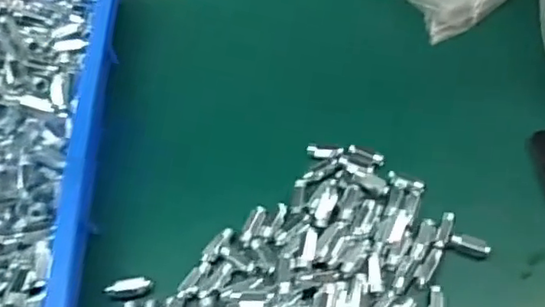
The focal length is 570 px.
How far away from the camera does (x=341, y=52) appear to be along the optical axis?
1.795 ft

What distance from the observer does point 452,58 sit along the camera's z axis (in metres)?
0.52

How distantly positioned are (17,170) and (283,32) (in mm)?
250

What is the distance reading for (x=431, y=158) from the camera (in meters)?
0.52

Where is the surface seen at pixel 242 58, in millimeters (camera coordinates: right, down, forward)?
(-26, -89, 545)

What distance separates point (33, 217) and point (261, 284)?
0.15 m

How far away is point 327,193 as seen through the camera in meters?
0.42

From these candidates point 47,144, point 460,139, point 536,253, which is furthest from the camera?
point 460,139

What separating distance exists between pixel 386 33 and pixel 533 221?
23.3cm

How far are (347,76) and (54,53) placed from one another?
248 mm

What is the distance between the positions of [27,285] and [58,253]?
2.3 centimetres

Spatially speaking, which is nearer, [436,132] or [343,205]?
[343,205]

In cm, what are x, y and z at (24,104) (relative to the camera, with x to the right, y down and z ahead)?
(-17.6, -3.7, 45.5)

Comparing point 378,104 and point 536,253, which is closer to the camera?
point 536,253

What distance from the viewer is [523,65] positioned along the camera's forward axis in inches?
19.26

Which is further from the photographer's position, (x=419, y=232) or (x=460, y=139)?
(x=460, y=139)

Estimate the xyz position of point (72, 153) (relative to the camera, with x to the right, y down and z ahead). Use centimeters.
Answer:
(-13.4, -0.1, 42.7)

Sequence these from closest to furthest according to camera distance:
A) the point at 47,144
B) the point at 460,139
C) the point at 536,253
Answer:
the point at 536,253
the point at 47,144
the point at 460,139

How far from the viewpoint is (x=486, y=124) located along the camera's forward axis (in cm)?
49.5

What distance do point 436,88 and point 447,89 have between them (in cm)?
1.1

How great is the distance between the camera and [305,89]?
549 mm

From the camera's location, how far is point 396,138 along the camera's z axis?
532 mm

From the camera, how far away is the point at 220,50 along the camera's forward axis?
541 mm
